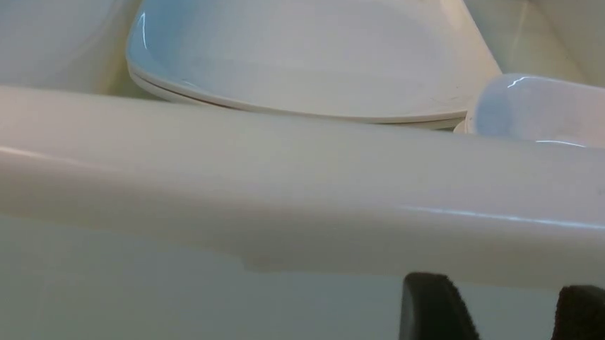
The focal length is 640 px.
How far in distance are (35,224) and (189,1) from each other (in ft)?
1.107

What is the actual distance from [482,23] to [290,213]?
47.0 cm

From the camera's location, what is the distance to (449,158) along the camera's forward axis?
0.435ft

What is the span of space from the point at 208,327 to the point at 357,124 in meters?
0.078

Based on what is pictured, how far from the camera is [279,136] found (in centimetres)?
13.6

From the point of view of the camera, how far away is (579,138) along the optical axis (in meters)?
0.351

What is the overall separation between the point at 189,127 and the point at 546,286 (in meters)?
0.078

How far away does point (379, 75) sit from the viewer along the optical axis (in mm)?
430

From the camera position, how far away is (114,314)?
184 mm

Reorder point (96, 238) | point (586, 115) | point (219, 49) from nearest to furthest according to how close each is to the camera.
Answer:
point (96, 238), point (586, 115), point (219, 49)

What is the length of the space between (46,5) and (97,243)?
7.21 inches

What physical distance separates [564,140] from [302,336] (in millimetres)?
231

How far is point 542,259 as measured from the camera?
12.0 centimetres

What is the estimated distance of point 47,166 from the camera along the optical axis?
0.412ft

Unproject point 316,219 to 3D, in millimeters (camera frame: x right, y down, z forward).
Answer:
(3, 10, 123)

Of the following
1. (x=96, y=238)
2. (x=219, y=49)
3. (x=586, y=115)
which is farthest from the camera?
(x=219, y=49)

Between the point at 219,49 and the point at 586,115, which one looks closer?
the point at 586,115

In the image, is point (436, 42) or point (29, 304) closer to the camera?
point (29, 304)

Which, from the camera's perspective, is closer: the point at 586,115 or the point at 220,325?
the point at 220,325

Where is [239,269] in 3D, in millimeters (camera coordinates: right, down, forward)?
(-16, 25, 163)

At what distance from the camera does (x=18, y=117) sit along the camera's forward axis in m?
0.133

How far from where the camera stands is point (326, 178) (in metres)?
0.127

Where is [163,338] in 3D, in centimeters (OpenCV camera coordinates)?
(-4.1, 5.0, 19.0)
